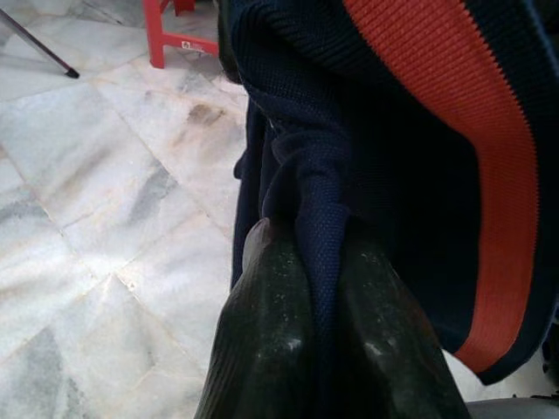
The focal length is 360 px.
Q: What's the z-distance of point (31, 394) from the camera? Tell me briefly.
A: It's 73 cm away.
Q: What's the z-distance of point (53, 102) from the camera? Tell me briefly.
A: It's 108 cm away.
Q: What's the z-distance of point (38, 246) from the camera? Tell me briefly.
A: It's 87 cm away.
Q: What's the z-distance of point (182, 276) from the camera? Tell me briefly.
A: It's 88 cm away.
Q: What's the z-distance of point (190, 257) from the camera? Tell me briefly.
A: It's 90 cm away.
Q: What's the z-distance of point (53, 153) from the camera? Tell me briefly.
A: It's 99 cm away.
